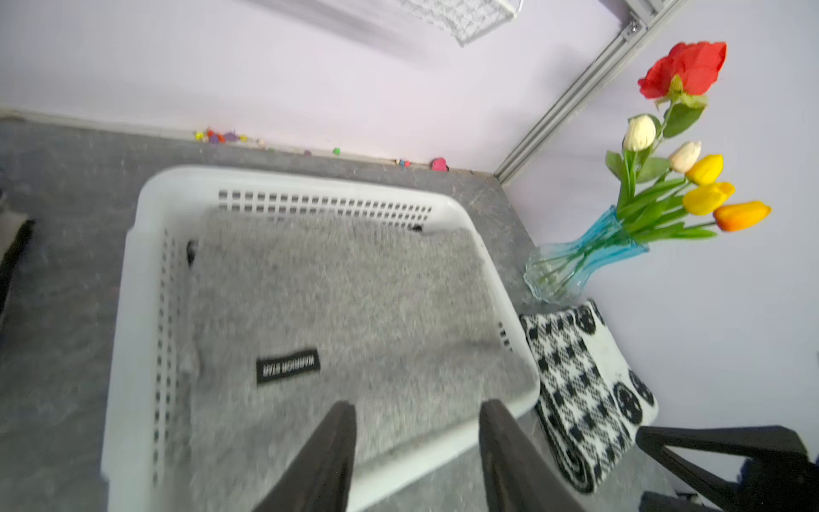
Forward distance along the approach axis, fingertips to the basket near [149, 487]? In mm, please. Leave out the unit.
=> 21
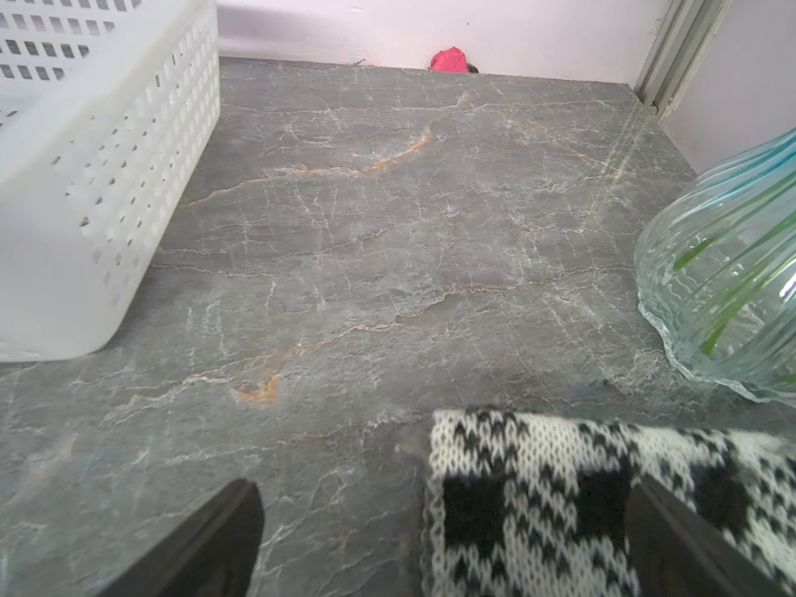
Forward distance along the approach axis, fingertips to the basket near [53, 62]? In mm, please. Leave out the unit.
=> 231
